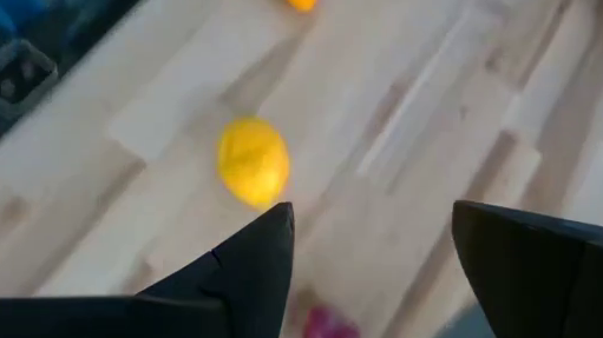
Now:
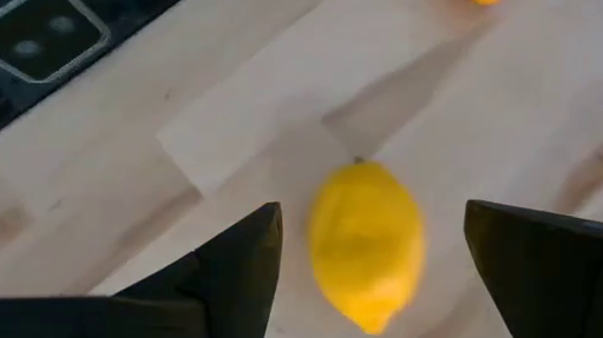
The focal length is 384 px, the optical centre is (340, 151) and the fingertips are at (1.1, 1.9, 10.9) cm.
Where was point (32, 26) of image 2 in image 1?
[9, 69]
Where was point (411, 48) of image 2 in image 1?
[264, 46]
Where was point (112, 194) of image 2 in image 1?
[83, 176]
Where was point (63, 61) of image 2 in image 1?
[26, 93]
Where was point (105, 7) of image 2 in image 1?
[51, 53]
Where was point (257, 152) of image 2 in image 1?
[179, 128]
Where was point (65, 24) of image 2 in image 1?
[29, 66]
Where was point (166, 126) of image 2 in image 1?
[112, 124]
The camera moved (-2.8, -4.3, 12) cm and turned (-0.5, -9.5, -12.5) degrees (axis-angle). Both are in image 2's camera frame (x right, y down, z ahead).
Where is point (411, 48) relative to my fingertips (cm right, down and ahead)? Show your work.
In image 1: (264, 46)
Lens distortion: small
With the camera's turn undone = (264, 46) rotated by (0.5, 9.5, 12.5) degrees = (352, 37)
Disparity in x = 352 - 411 = -59 px
Pixels from centre = 352 - 340 = 12 px
Depth = (focal length · move right - pixels from centre · move ahead) / disparity = (384 · (-2.8) - 12 · 12) / (-59) = (-1075.2 - 144) / (-59) = -1219.2 / (-59) = 20.7 cm
Right of the camera = (x - centre x) · depth / focal length = (411 - 340) · 20.7 / 384 = 3.8 cm
Down from the camera = (y - centre y) · depth / focal length = (48 - 151) · 20.7 / 384 = -5.6 cm
Offset = (right, down, depth) - fingertips = (3.8, -5.6, 20.7) - (1.1, 1.9, 10.9) = (2.7, -7.5, 9.8) cm
Would closing now pinch that exact spot? no
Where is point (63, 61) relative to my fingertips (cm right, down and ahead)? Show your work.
In image 1: (26, 93)
Lens distortion: small
With the camera's turn undone = (26, 93) rotated by (0.5, 9.5, 12.5) degrees = (137, 43)
Disparity in x = 137 - 63 = 74 px
Pixels from centre = 137 - 340 = -203 px
Depth = (focal length · move right - pixels from centre · move ahead) / disparity = (384 · (-2.8) - (-203) · 12) / 74 = (-1075.2 - (-2436)) / 74 = 1360.8 / 74 = 18.4 cm
Right of the camera ≈ -13.5 cm
Down from the camera ≈ -4.4 cm
Offset = (right, down, depth) - fingertips = (-13.5, -4.4, 18.4) - (1.1, 1.9, 10.9) = (-14.6, -6.3, 7.5) cm
Would closing now pinch that exact spot? no
